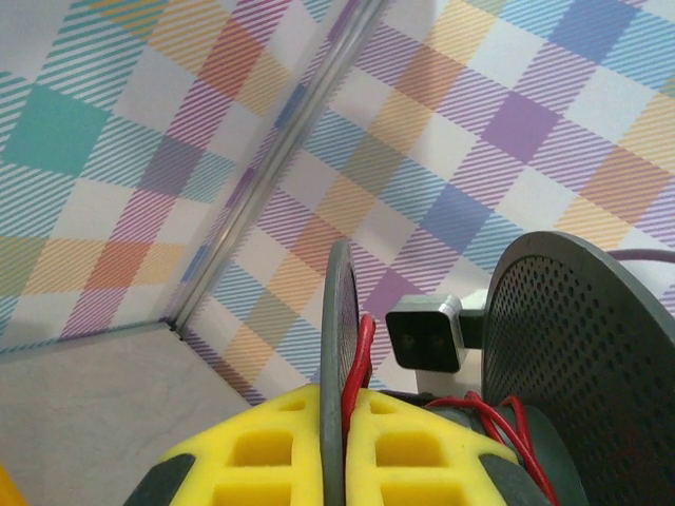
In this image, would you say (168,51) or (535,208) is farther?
(535,208)

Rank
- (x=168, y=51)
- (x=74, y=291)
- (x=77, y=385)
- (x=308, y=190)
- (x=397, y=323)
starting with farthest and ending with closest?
(x=308, y=190)
(x=74, y=291)
(x=77, y=385)
(x=168, y=51)
(x=397, y=323)

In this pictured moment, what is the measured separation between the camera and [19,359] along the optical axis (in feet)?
1.756

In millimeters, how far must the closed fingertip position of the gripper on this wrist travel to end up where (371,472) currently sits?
34

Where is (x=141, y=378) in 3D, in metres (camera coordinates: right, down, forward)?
(-0.292, 0.192, 0.634)

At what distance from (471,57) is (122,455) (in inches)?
30.59

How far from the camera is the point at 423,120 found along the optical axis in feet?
2.342

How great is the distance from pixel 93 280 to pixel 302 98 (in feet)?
1.533

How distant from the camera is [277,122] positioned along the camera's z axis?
0.754 meters

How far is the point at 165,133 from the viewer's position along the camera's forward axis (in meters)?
0.559

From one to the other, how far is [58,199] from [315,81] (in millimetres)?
470

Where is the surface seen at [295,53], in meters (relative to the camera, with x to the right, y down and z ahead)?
(-0.059, -0.331, 0.677)

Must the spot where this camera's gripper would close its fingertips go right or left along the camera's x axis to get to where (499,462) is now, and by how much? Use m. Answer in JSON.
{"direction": "right", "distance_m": 0.024}

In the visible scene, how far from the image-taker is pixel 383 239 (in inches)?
29.13

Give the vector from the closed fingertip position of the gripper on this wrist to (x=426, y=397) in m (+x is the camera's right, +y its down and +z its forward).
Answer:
(0.058, 0.054, 0.164)

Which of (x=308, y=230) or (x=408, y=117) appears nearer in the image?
(x=408, y=117)

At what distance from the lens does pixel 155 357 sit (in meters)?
0.700

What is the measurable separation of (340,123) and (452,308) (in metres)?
0.595

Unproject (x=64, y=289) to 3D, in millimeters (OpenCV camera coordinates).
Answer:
(-376, 49, 578)

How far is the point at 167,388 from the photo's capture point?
25.62 inches

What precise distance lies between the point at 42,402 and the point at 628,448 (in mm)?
603

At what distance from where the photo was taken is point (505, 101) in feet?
2.194

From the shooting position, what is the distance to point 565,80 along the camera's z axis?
2.096ft

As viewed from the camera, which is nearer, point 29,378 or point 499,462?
point 499,462

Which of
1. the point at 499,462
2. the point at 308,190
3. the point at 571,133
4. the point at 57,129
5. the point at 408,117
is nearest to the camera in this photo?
the point at 499,462

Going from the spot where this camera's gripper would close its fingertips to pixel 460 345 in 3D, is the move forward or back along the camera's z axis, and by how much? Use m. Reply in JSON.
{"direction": "forward", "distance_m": 0.146}

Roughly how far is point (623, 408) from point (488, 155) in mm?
647
